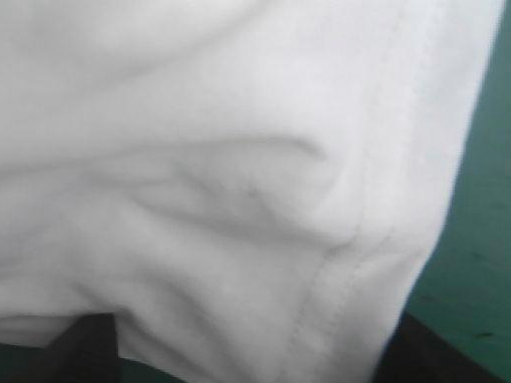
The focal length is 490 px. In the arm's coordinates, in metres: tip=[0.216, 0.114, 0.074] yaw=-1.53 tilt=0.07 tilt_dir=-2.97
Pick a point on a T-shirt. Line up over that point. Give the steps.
T-shirt: pixel (215, 199)
Going straight down, the gripper lands at: (239, 344)
Offset right in the image ≈ -0.006 m
Offset up in the image ≈ 0.042 m
Image right, in the arm's axes = (cos(yaw), sin(yaw)) = (cos(-1.53), sin(-1.53)) = (0.041, -0.999)
Image up, in the arm's axes = (-sin(yaw), cos(yaw)) = (0.999, 0.041)
Move = offset right · image right + offset up · image up = -0.006 · (0.041, -0.999) + 0.042 · (0.999, 0.041) = (0.042, 0.008) m
New position = tip + move = (0.216, 0.114) + (0.042, 0.008) = (0.258, 0.122) m
Distance to move = √(0.042² + 0.008²) = 0.043 m
Already lined up (within 0.02 m)? 0.043 ≥ 0.02, so no
